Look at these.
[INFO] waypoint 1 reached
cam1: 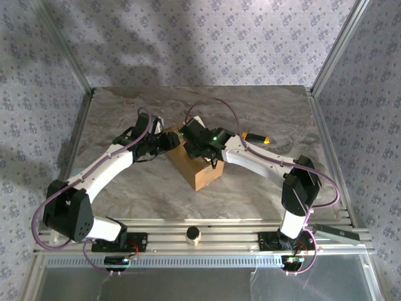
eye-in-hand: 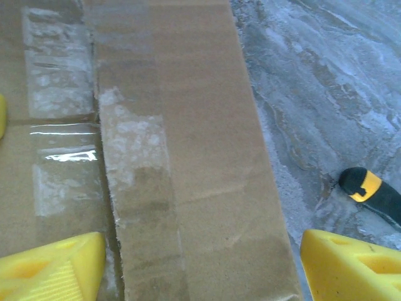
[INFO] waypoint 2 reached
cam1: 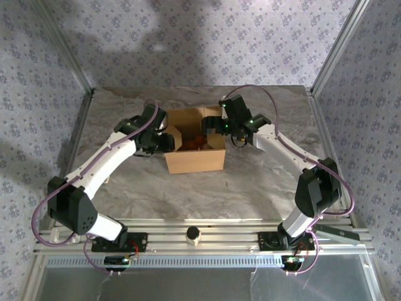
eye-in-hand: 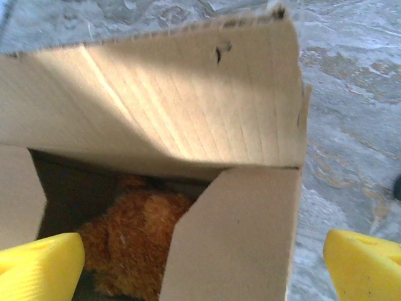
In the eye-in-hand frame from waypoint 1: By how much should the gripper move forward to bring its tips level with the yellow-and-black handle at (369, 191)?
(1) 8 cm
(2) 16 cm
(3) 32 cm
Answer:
2
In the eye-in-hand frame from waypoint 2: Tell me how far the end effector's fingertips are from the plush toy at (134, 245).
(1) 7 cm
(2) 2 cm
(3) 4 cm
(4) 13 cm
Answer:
4
